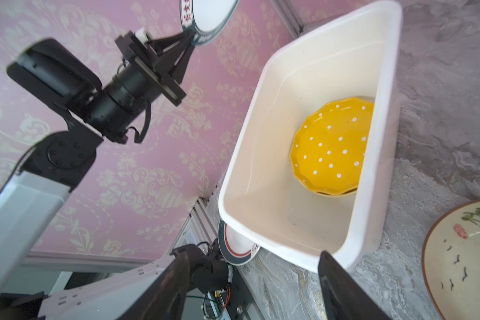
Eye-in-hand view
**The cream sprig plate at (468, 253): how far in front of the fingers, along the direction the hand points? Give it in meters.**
I'd say 0.085 m.

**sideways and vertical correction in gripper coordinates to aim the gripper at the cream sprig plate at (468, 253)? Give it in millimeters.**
To line the gripper up with the cream sprig plate at (468, 253) in its own frame, it should move 266 mm to the right and 110 mm down.

